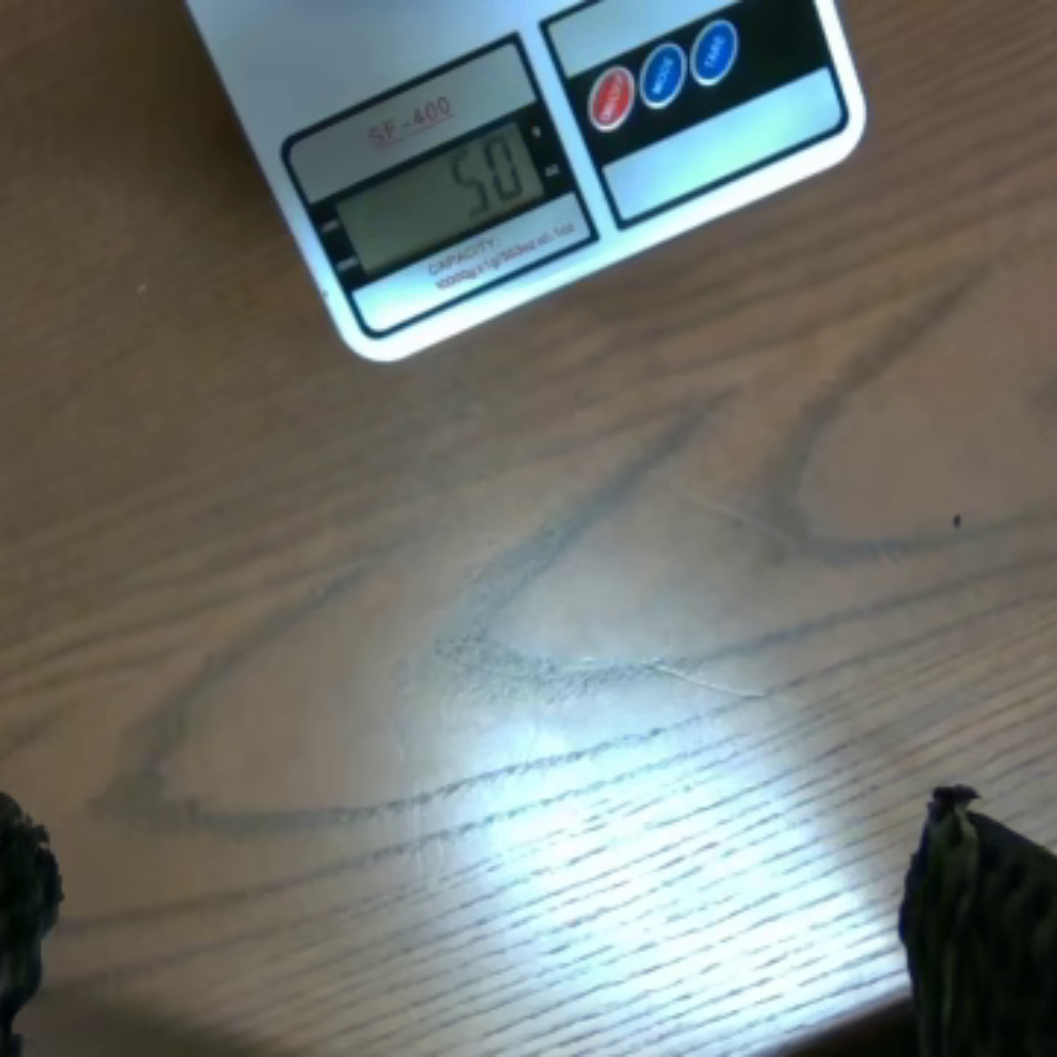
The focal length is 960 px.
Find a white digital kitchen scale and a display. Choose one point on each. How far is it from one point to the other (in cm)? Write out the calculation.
White digital kitchen scale: at (497, 136), depth ≈ 24.6 cm
Display: at (471, 186), depth ≈ 24.9 cm
Difference in the image plane ≈ 1.4 cm
Depth difference = 24.9 − 24.6 = 0.3 cm
Total distance = √(difference in the image plane² + depth difference²) = √(1.4² + 0.3²) = 1.4 cm
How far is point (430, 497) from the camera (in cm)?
27.8
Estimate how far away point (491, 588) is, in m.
0.282
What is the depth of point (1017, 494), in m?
0.279
